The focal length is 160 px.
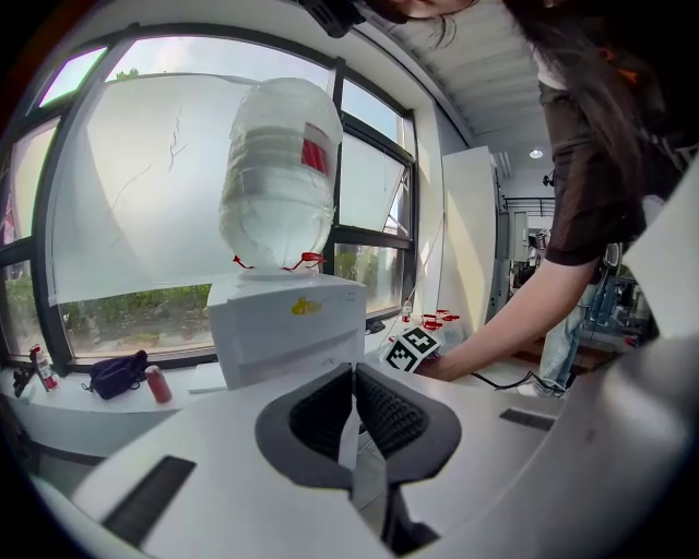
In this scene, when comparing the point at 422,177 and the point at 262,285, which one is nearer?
the point at 262,285

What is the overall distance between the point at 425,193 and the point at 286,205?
1535mm

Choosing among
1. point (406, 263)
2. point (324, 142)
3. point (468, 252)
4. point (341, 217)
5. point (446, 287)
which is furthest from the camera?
point (406, 263)

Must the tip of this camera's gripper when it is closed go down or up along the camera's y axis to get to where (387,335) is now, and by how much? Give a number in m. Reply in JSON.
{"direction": "down", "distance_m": 0.316}

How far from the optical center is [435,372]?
0.28 m

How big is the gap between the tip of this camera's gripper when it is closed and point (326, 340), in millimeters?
212

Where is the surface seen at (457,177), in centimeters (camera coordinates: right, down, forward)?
(89.0, -88.5, 112.5)

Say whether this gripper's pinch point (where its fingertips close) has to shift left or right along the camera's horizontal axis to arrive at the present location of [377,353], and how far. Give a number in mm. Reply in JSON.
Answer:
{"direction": "right", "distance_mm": 139}

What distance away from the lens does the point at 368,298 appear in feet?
4.49

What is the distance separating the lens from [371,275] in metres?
1.36

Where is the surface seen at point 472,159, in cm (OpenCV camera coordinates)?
(98.6, -100.0, 99.2)

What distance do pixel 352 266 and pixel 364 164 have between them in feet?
2.59

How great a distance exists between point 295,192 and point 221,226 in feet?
0.52

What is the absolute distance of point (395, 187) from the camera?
134.2cm

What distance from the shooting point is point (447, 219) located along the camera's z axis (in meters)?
1.25

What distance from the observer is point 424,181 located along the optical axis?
1.37 meters

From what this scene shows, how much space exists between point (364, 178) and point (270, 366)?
1275 millimetres

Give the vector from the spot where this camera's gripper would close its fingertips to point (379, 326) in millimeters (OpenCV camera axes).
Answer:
(202, 291, 1111)

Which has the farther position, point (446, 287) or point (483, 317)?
point (446, 287)

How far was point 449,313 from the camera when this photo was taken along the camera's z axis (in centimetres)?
122.3

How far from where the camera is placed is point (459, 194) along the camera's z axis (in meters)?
1.14

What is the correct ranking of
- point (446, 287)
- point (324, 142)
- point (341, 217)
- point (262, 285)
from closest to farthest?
point (262, 285)
point (324, 142)
point (341, 217)
point (446, 287)

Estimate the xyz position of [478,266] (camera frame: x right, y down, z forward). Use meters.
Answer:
(0.981, -0.114, 1.093)

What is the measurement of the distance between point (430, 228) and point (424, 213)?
0.17 metres

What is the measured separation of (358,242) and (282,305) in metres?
0.95

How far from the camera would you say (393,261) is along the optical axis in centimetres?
151.8

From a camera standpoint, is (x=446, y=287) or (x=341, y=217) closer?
(x=341, y=217)
